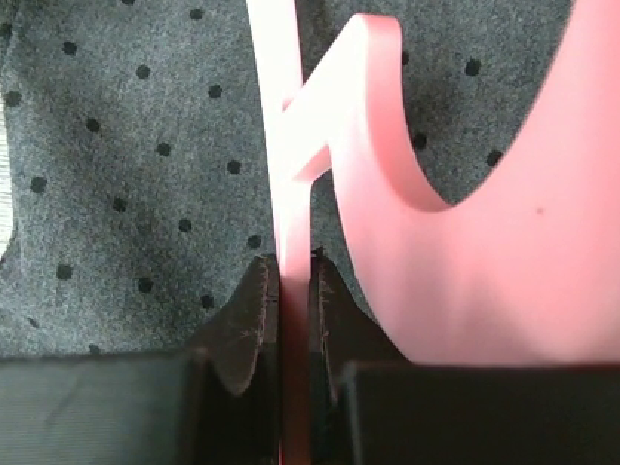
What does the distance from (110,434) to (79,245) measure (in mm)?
177

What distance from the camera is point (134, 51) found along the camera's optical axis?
178mm

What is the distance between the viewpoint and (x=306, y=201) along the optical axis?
129mm

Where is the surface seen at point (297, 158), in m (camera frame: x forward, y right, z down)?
(0.120, -0.003, -0.015)

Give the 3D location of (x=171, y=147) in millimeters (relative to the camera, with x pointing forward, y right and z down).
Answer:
(179, -43, -26)

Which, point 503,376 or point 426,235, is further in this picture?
point 426,235

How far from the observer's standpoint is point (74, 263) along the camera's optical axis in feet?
0.649

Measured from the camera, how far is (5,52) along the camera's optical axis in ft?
0.593

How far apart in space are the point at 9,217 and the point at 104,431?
0.223 meters

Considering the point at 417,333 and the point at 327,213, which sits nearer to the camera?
the point at 417,333

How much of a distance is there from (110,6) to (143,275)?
0.286 ft

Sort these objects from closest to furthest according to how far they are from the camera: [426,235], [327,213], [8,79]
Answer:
[426,235], [327,213], [8,79]

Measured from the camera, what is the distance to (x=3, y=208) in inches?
9.05

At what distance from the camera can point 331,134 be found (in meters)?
0.102

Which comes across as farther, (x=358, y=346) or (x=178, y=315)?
(x=178, y=315)

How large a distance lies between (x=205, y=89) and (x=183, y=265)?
0.058 meters

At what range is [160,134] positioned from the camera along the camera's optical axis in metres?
0.179

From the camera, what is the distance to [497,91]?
0.160 m

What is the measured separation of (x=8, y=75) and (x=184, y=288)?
88mm

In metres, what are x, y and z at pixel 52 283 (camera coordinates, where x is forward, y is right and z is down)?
(0.199, -0.088, 0.017)

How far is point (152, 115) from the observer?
0.586 ft

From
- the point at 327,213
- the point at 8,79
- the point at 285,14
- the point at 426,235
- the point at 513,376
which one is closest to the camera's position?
the point at 513,376

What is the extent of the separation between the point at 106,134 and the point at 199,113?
0.103 feet
